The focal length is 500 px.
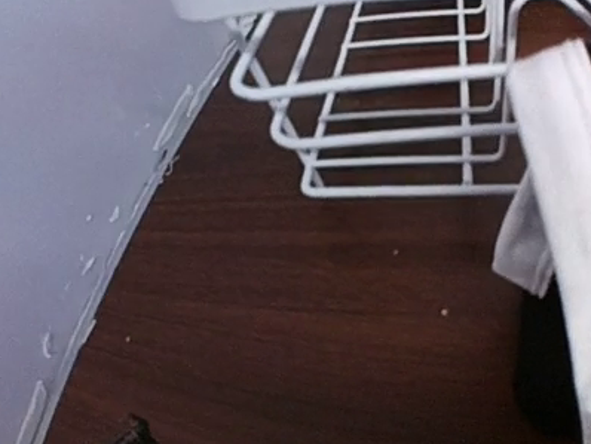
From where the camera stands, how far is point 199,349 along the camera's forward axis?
0.187 m

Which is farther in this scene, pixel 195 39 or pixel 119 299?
pixel 195 39

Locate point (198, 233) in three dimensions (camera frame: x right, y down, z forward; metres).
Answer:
(-0.044, 0.005, 0.226)

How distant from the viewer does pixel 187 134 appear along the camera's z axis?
0.278 meters

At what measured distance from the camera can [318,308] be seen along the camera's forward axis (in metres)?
0.184

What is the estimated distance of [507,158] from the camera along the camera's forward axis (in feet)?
0.659

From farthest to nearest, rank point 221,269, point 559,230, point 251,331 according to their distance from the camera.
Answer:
point 221,269 → point 251,331 → point 559,230

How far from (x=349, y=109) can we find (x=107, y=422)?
0.183 meters

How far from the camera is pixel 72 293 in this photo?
25.2 cm

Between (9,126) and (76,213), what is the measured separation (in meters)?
0.062

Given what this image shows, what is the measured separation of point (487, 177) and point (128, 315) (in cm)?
16.4

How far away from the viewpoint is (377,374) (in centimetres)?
16.0

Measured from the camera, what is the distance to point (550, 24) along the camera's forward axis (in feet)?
0.804

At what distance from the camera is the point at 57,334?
0.240m

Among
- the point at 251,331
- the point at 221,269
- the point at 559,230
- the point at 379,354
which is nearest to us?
the point at 559,230

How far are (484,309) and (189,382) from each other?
0.111m

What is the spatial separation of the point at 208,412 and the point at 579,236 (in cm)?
13.7

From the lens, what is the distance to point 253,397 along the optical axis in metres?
0.169

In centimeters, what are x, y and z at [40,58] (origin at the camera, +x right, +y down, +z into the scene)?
(-13.3, -8.1, 22.6)

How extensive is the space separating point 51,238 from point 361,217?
159mm

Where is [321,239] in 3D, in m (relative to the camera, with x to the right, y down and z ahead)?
(0.011, 0.007, 0.204)

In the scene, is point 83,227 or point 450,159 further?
point 83,227

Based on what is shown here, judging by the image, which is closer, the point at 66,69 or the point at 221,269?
the point at 221,269
